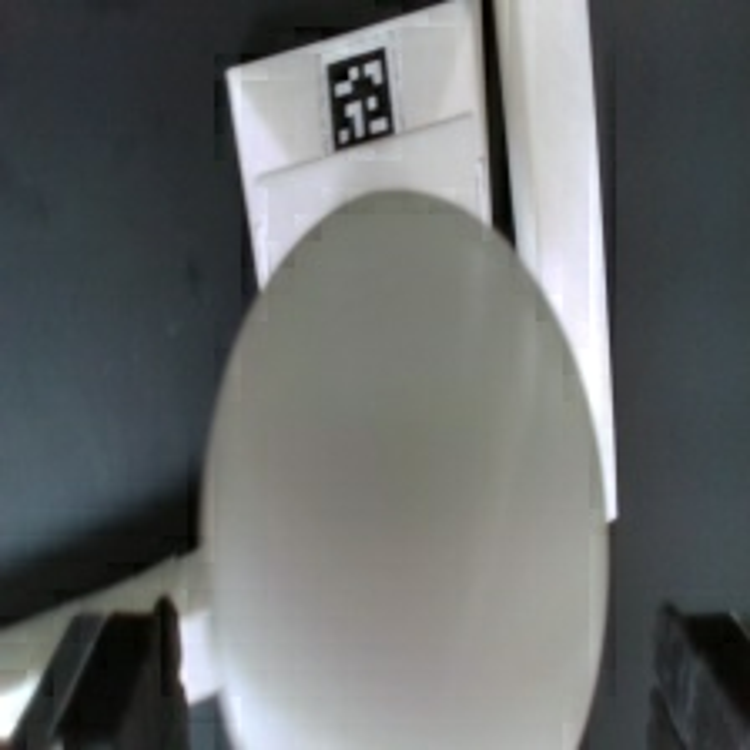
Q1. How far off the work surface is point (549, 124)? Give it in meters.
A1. Measured up from the work surface, point (549, 124) is at 0.029 m.

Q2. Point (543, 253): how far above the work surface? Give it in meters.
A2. Relative to the work surface, the height of point (543, 253) is 0.029 m.

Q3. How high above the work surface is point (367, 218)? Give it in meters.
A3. Measured up from the work surface, point (367, 218) is at 0.117 m.

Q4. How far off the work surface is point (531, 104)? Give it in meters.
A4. Relative to the work surface, the height of point (531, 104) is 0.029 m.

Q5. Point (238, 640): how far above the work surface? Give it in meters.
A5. Point (238, 640) is 0.132 m above the work surface.

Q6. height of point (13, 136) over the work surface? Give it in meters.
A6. Point (13, 136) is 0.000 m above the work surface.

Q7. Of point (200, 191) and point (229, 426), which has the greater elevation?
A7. The one that's higher is point (229, 426).

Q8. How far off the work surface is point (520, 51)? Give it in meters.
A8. Measured up from the work surface, point (520, 51) is at 0.029 m.

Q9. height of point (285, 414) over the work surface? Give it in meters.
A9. Measured up from the work surface, point (285, 414) is at 0.123 m.

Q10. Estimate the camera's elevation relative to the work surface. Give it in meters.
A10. The lens's height over the work surface is 0.197 m.

